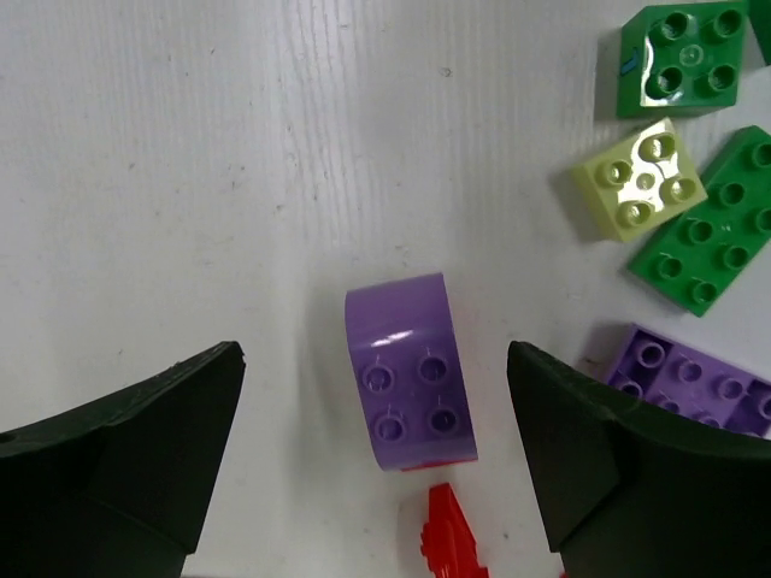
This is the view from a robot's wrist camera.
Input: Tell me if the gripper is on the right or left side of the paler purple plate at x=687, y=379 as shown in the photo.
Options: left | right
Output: left
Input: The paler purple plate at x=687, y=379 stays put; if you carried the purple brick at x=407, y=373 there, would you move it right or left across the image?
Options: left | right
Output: right
